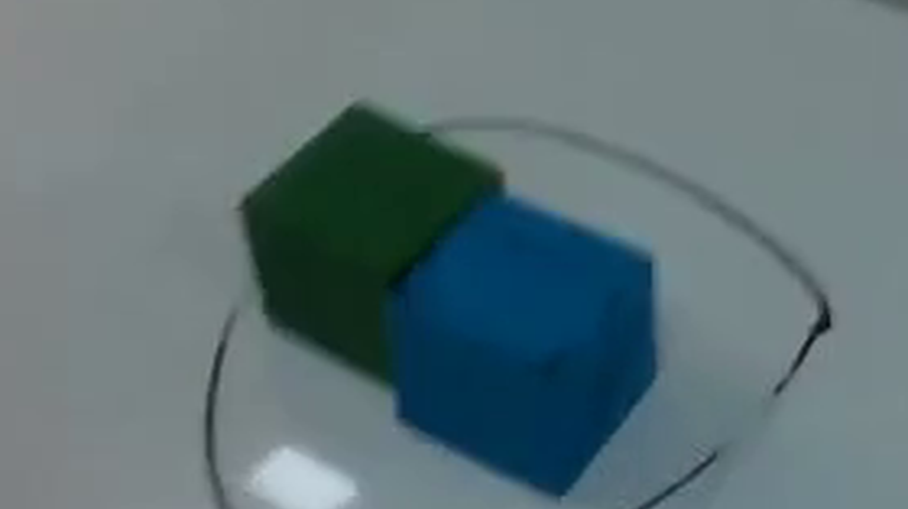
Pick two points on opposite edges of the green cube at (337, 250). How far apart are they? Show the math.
Real size: about 6.3 cm
Opposite edges: (292, 329), (410, 128)
Size in the image = sqrt((410 - 292)^2 + (329 - 128)^2) = 233 px
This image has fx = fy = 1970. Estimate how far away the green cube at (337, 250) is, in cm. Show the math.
Distance = focal length * real size / size in the image = 1970 * 6.3 / 233 = 53.3 cm
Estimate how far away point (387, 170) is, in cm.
51.3
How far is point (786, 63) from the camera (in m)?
0.626
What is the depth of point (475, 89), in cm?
61.6
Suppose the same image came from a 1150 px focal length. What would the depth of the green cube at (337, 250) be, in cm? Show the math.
Distance = focal length * real size / size in the image = 1150 * 6.3 / 233 = 31.1 cm
